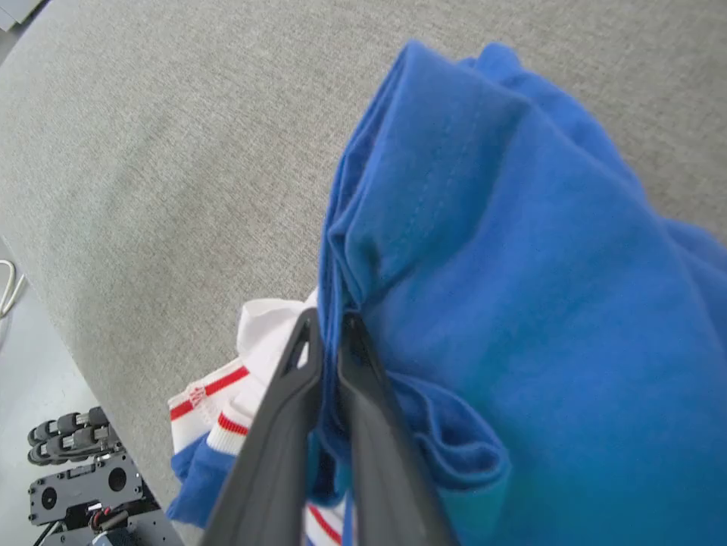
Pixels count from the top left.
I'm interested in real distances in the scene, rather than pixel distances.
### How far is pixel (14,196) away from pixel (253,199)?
0.177 m

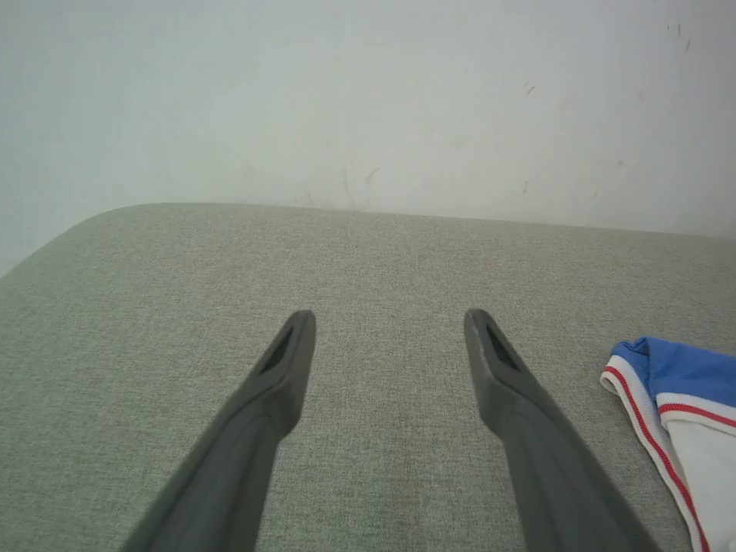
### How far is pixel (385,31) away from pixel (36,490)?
0.529 m

